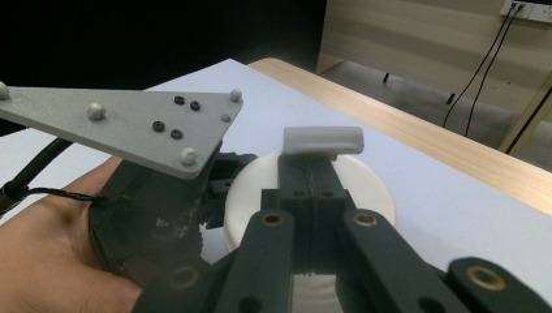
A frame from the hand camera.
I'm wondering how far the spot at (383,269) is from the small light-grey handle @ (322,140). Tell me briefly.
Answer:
The distance separating the small light-grey handle @ (322,140) and the spot at (383,269) is roughly 5.6 cm.
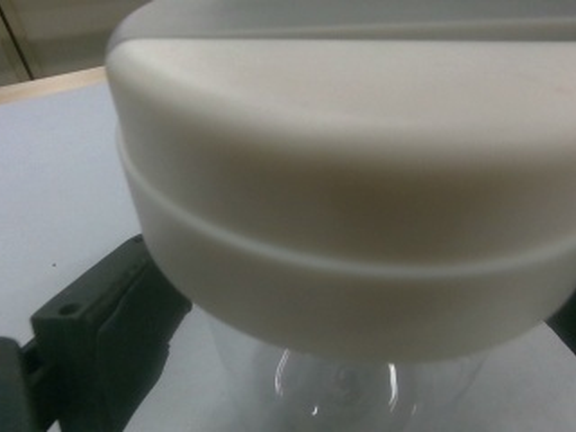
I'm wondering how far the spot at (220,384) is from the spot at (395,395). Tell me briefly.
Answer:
The distance separating the spot at (395,395) and the spot at (220,384) is roughly 6.0 cm.
